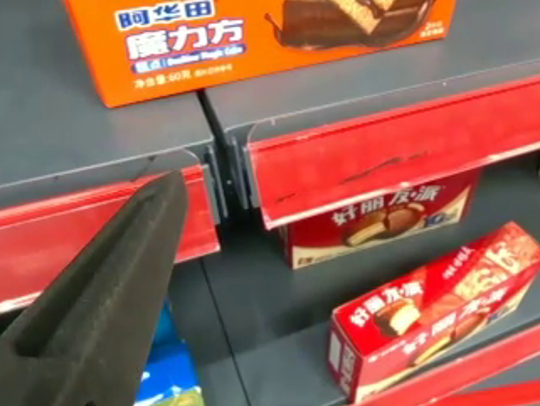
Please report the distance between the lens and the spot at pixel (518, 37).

0.285 m.

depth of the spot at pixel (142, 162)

0.237 m.

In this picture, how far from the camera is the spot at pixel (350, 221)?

0.656 m.

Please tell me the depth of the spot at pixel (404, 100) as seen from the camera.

0.259 m.

